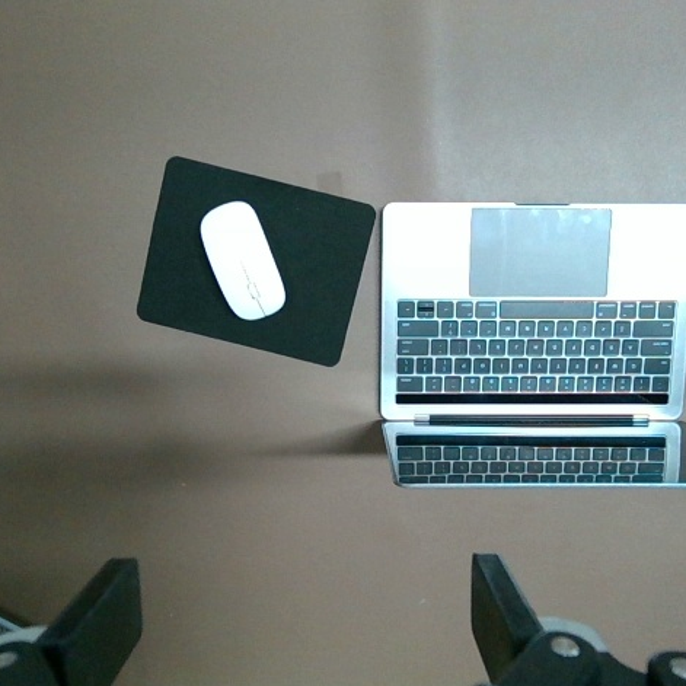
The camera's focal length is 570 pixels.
[request] gripper right or left of the silver laptop?
[reply] Left.
[request] Which way do you shift the gripper sideways to narrow the gap between it and the keyboard @ (x=463, y=350)?
[reply] Right.
